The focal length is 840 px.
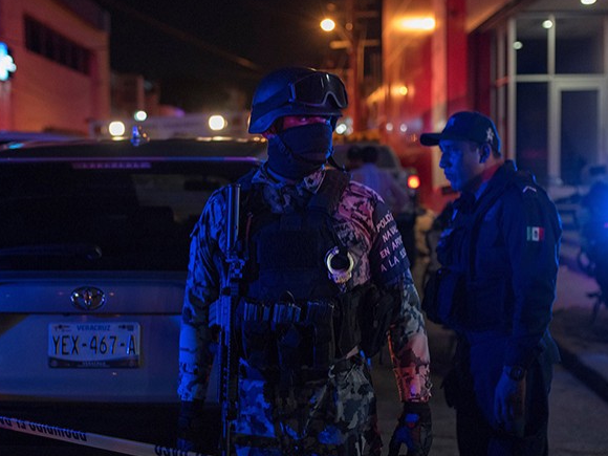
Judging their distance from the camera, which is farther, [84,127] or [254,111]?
[84,127]

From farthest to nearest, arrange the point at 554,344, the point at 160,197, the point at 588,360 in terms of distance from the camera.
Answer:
the point at 588,360
the point at 160,197
the point at 554,344

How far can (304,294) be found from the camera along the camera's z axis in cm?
242

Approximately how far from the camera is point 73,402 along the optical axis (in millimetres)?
3133

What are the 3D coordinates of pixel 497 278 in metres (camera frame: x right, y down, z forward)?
(0.78, 0.20, 3.37)

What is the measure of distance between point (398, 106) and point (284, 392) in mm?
32732

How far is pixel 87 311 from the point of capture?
10.2 feet

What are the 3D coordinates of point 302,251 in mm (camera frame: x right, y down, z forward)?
(-4, 66, 2423)

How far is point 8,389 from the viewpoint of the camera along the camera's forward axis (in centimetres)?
316

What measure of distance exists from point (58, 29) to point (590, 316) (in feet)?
107

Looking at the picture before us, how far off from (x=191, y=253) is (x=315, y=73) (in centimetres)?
68

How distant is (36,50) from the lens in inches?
1366

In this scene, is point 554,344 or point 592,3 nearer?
point 554,344

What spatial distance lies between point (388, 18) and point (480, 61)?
59.4 feet

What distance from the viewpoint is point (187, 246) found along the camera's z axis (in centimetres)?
342

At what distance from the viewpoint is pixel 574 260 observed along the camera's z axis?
12.1m

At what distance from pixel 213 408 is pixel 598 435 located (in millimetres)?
3234

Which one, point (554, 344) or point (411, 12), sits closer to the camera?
point (554, 344)

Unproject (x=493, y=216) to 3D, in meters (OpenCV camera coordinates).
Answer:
(0.76, -0.05, 3.38)

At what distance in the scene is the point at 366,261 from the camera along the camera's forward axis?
101 inches

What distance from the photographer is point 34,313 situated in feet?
10.3

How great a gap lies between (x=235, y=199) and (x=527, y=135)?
52.4 feet

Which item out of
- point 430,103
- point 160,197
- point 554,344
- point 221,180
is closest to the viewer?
point 554,344
